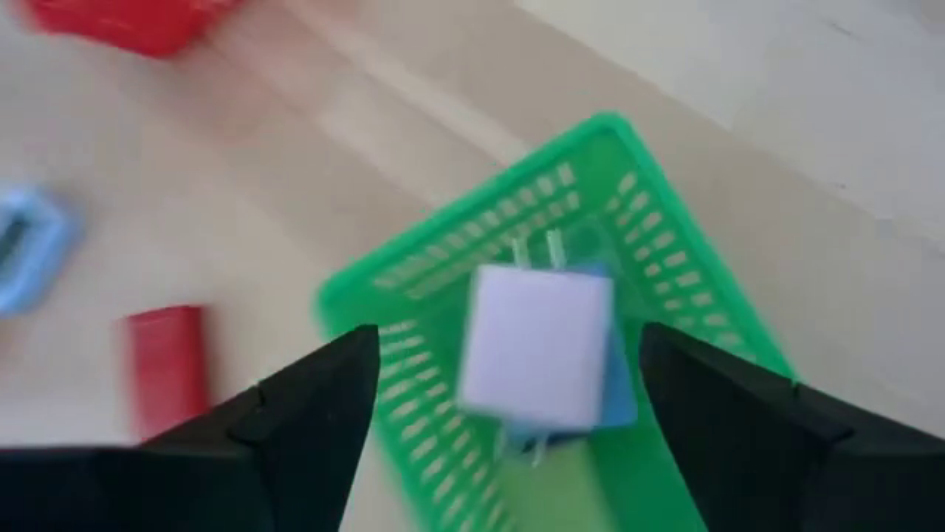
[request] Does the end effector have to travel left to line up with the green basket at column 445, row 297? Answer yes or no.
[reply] Yes
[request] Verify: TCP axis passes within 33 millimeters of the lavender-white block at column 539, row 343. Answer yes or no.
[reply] Yes
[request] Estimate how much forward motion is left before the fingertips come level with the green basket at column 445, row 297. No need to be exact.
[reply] 8 centimeters
